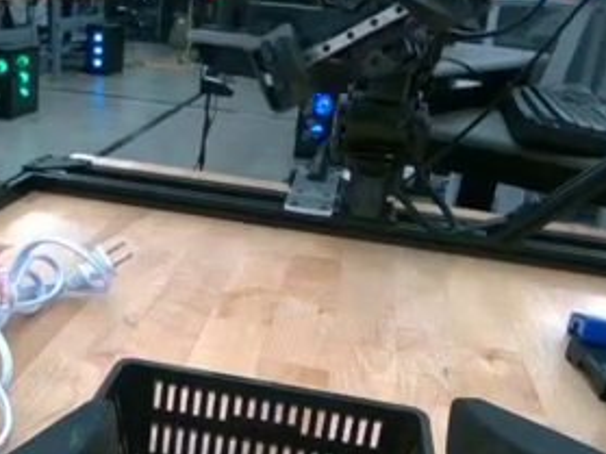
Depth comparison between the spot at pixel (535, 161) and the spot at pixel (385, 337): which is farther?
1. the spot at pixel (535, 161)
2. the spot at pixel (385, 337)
1. the spot at pixel (535, 161)
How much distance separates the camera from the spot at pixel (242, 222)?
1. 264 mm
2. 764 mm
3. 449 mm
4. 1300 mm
2. 764 mm
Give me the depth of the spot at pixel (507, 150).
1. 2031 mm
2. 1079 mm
2. 1079 mm
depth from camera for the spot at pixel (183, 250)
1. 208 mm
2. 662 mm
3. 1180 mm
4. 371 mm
2. 662 mm
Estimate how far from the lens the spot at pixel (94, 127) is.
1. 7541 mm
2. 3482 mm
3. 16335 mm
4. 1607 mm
2. 3482 mm
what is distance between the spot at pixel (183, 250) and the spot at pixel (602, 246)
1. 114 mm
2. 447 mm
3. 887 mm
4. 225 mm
2. 447 mm
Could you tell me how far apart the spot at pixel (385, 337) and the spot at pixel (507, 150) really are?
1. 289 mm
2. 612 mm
2. 612 mm
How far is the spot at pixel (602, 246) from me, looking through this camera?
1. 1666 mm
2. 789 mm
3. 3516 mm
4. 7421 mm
2. 789 mm
